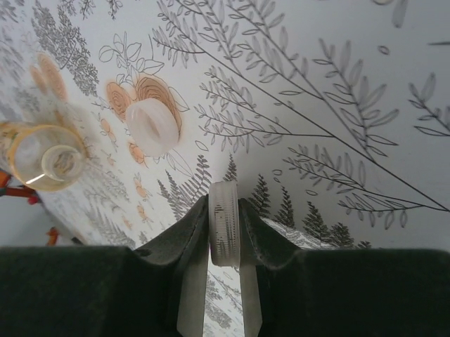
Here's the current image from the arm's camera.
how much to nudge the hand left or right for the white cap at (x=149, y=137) left by 4.4 cm
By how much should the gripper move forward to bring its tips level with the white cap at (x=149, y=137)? 3.8 cm
